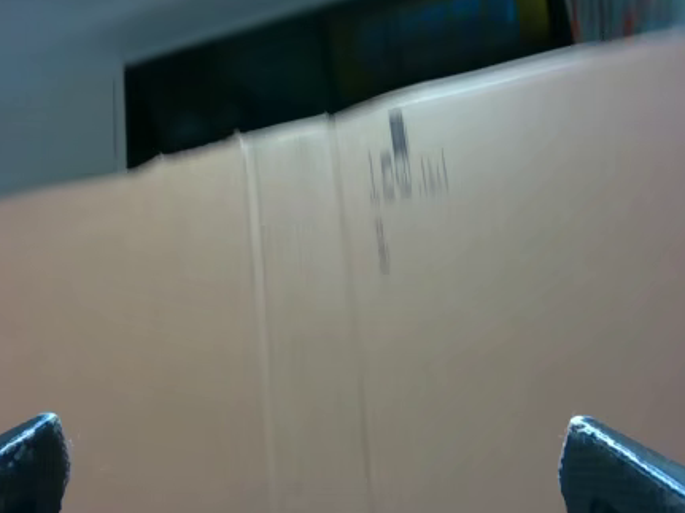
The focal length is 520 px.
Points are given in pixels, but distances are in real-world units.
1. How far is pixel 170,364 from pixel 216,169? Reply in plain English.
I'd say 31.3 centimetres.
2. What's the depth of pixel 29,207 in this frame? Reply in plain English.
It's 90.8 centimetres away.
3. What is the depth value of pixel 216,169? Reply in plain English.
Estimated at 81.1 centimetres.
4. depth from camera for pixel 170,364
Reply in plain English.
Pixel 170,364 sits about 77.5 centimetres away.
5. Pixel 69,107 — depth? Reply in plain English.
It's roughly 286.3 centimetres from the lens.
